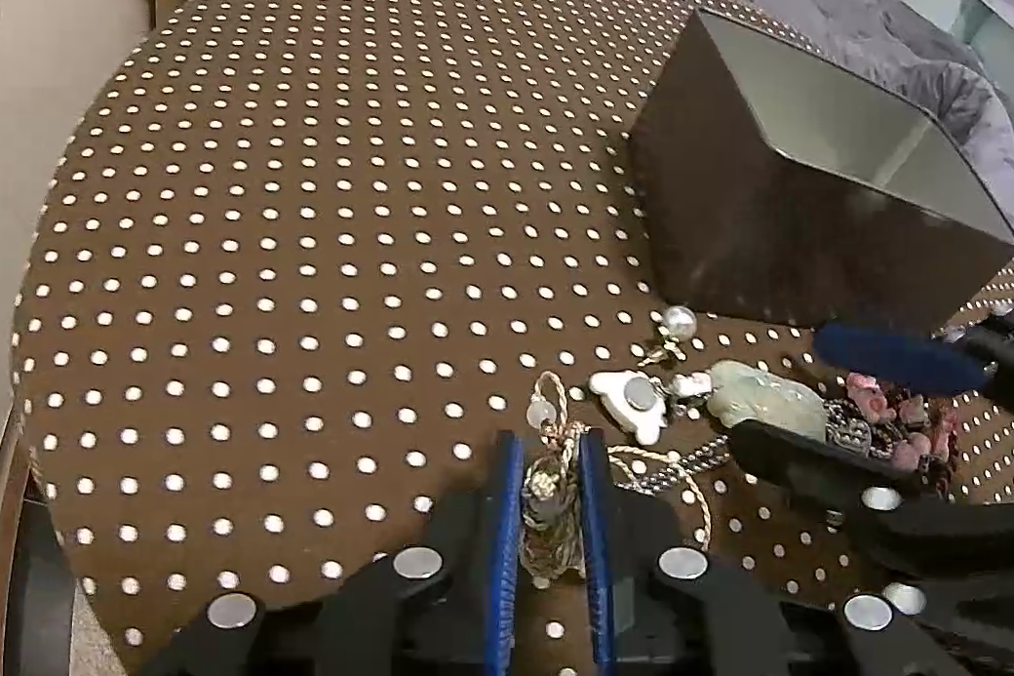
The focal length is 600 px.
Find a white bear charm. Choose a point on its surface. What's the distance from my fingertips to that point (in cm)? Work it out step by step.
Where the fingertips would meet: at (546, 455), depth: about 13.1 cm
White bear charm: at (635, 402), depth: about 16.0 cm
Ahead = object depth - fingertip depth = 16.0 - 13.1 = 2.9 cm
Right of the fingertips: about 2.4 cm
Down from the fingertips: about -0.7 cm
Straight-line distance = sqrt(ahead^2 + right^2 + down^2) = sqrt(2.9^2 + 2.4^2 + (-0.7)^2) = 3.8 cm
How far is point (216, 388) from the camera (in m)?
0.130
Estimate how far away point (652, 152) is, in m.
0.220
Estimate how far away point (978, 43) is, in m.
1.656
